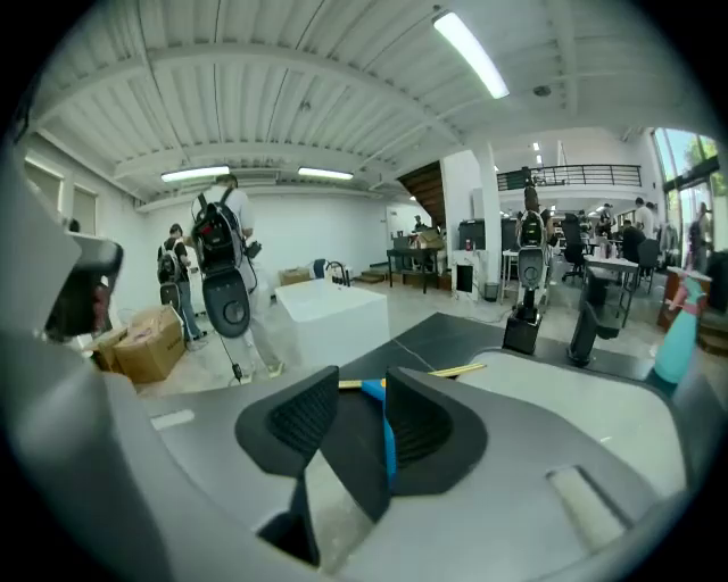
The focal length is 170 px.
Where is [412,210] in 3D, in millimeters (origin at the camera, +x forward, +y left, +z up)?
(5909, -1745, 2757)

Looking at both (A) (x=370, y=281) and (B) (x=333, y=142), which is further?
(A) (x=370, y=281)

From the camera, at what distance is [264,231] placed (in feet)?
12.643

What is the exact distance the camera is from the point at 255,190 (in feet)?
10.635

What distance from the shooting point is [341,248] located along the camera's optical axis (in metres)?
5.038

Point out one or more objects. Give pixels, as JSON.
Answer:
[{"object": "blue handle", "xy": [389, 438]}]

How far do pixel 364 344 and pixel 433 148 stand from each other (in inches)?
144.82

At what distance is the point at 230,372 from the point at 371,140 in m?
4.011

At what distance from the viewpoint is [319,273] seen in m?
3.840

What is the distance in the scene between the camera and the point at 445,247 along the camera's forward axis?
3.583 m

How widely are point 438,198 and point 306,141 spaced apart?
11.659 feet

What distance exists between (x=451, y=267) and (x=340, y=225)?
3285 mm

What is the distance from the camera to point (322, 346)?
3.854 feet

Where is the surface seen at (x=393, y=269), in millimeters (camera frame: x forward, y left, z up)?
(4513, -749, 423)

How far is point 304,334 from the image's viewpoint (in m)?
1.088

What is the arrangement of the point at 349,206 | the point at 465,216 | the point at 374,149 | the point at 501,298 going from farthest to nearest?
the point at 349,206, the point at 465,216, the point at 374,149, the point at 501,298

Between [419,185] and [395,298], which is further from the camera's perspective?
[419,185]

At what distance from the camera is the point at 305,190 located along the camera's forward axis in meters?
3.842
